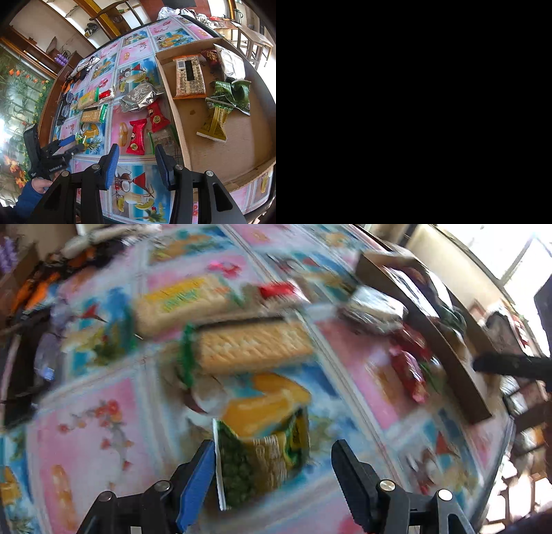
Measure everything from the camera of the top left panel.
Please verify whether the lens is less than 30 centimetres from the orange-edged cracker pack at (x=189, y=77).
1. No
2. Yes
2
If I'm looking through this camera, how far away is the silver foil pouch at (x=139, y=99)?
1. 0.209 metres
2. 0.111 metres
1
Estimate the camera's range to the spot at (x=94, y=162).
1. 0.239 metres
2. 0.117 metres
1
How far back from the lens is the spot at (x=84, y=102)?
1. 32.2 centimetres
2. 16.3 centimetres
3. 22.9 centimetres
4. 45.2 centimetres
1
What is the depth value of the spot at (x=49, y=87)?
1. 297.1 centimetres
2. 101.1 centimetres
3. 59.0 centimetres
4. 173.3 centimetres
2
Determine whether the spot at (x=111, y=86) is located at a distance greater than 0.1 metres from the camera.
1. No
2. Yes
2
